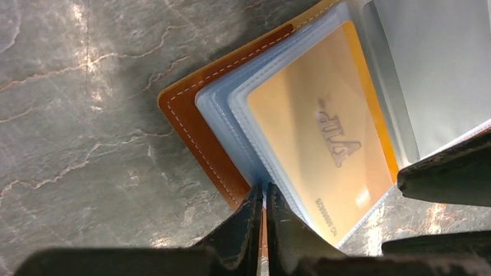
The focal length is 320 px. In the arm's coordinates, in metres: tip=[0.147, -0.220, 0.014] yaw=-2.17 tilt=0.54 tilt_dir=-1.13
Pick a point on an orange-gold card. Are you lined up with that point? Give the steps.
Orange-gold card: pixel (317, 147)
Going straight down, the gripper lands at: (259, 187)
Offset right in the picture ≈ 0.024 m
Offset up in the picture ≈ 0.022 m
Picture right, in the arm's axes = (cos(yaw), sin(yaw)) = (cos(-2.17), sin(-2.17)) = (-0.564, -0.826)
Picture up, in the arm's axes = (-sin(yaw), cos(yaw)) = (0.826, -0.564)
Move = offset right * picture right + offset up * picture up = 0.024 * (-0.564, -0.826) + 0.022 * (0.826, -0.564) = (0.005, -0.032) m
Goal = tip + move = (0.147, -0.220) + (0.005, -0.032) = (0.152, -0.252) m
Length of the move = sqrt(0.005^2 + (-0.032)^2) = 0.032 m
Lined up (within 0.02 m)? 0.032 >= 0.02, so no
